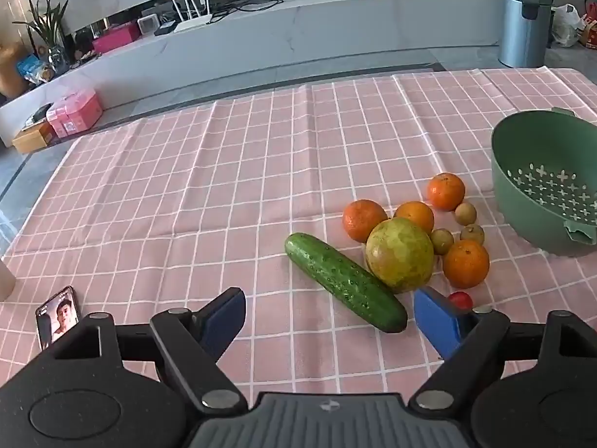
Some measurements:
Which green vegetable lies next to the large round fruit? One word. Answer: Cucumber
the cucumber seen at (345,281), width
Tell me briefly. Answer: About 3.7 centimetres, judging by the image.
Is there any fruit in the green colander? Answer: No, the colander looks empty.
What's the distance from my viewpoint to the phone seen at (59,315)? Tell me briefly. Answer: Estimated at 34.3 centimetres.
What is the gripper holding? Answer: Nothing, it's open
